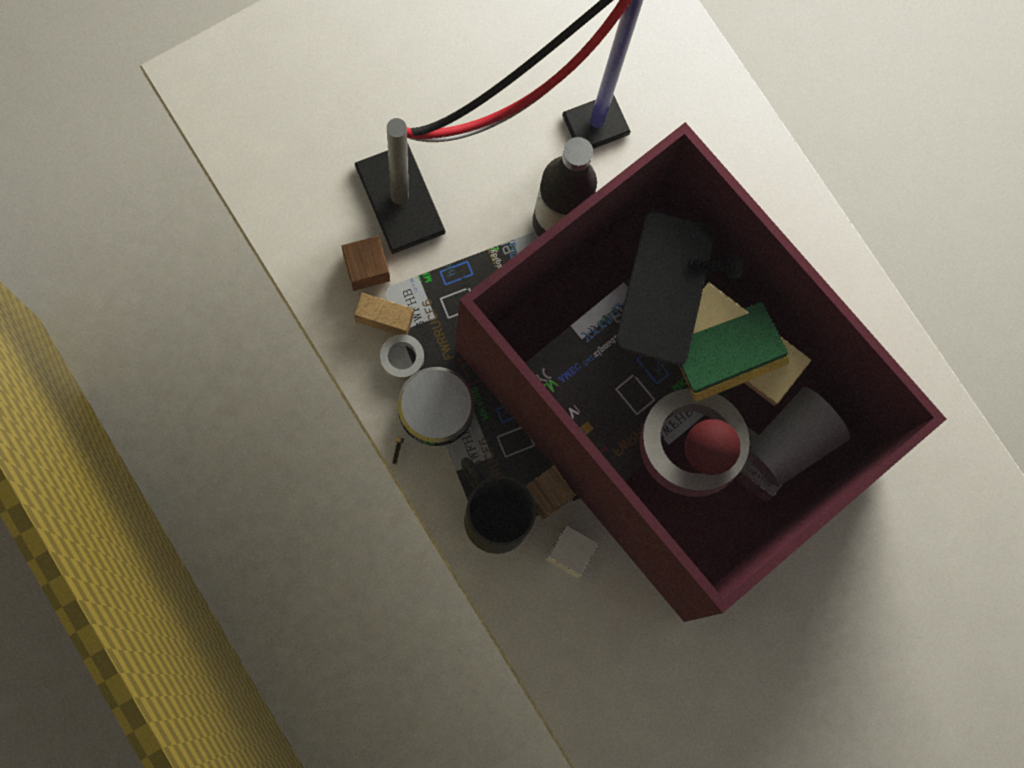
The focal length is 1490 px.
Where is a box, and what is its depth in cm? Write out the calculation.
Position in the image: (383, 314)
Edges: (357, 307), (410, 323)
Size in pixels = sqrt((410 - 357)**2 + (323 - 307)**2) = 55 px
Physical size ~ 6.1 cm
Depth = focal length * physical size / size in pixels = 1490 * 6.1 / 55 = 165.3 cm
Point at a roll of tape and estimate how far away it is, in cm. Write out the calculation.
Position in the image: (665, 468)
Edges: (646, 418), (742, 466)
Size in pixels = sqrt((742 - 646)**2 + (466 - 418)**2) = 107 px
Physical size ~ 11.1 cm
Depth = focal length * physical size / size in pixels = 1490 * 11.1 / 107 = 154.6 cm
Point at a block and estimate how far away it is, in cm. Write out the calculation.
Position in the image: (572, 551)
Edges: (562, 569), (582, 534)
Size in pixels = sqrt((582 - 562)**2 + (569 - 534)**2) = 40 px
Physical size ~ 4.4 cm
Depth = focal length * physical size / size in pixels = 1490 * 4.4 / 40 = 163.9 cm
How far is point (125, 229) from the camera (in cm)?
234.3
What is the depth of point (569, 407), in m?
1.58
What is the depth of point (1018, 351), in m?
2.39
